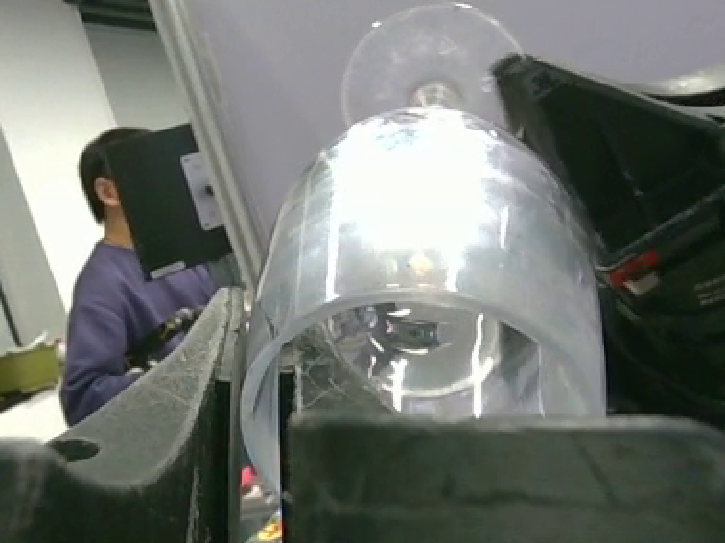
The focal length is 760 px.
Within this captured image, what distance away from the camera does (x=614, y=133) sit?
255 millimetres

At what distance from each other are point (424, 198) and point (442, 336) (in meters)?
0.027

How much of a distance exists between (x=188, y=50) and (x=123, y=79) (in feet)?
11.388

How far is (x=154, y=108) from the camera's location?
4235mm

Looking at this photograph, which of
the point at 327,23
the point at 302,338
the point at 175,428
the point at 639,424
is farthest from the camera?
the point at 327,23

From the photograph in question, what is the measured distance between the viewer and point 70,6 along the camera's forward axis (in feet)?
12.018

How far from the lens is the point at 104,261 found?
4.881 feet

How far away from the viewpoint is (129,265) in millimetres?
1491

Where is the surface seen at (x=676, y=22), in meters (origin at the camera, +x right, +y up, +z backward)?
(0.286, 0.228, -0.695)

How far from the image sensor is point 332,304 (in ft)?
0.395

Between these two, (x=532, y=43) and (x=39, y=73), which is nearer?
(x=532, y=43)

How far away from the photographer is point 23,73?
3231mm

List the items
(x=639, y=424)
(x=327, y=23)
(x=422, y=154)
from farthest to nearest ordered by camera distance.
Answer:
(x=327, y=23) > (x=422, y=154) > (x=639, y=424)

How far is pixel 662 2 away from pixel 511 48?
1.664ft

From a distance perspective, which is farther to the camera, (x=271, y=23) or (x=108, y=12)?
(x=108, y=12)

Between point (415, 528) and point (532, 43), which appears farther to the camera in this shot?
point (532, 43)

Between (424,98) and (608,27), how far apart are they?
51.4 cm

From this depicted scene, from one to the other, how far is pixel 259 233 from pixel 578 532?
0.875 metres

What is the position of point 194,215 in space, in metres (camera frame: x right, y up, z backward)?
(-0.242, 0.080, -1.067)

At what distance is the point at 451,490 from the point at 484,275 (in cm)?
8.6

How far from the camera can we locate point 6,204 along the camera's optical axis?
3.080 m

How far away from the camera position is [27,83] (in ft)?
10.643

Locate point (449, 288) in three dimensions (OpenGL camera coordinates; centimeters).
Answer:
(1.3, -0.2, -11.8)
